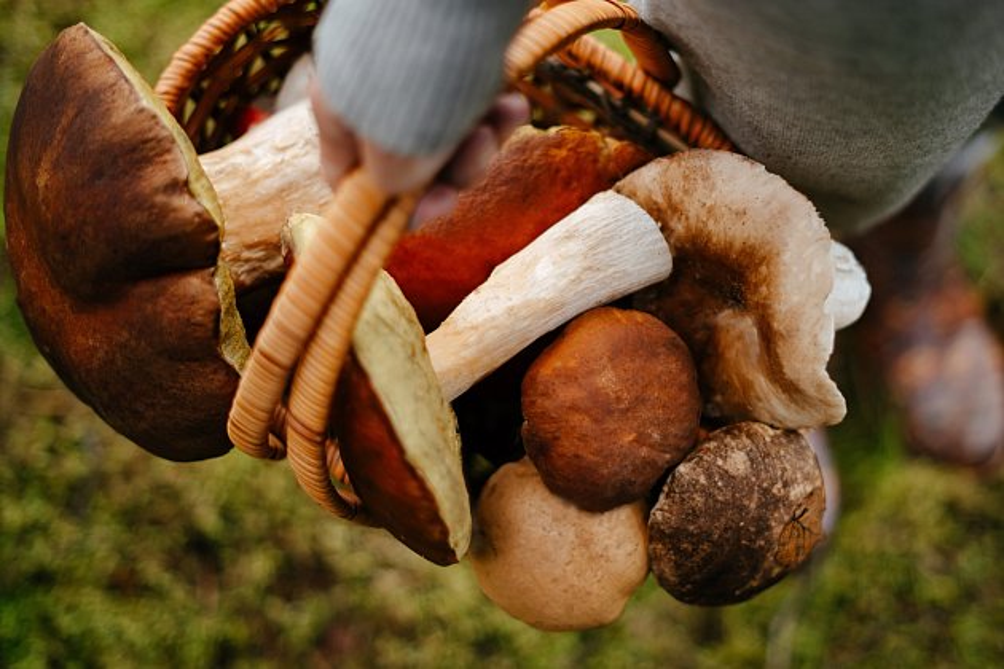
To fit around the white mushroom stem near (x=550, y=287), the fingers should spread 0.032 m.
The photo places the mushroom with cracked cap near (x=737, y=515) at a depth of 0.471 m.
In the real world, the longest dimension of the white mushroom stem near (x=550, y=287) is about 0.102 m.
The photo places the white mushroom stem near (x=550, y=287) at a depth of 0.481 m.
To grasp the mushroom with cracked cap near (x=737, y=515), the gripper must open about 0.079 m.
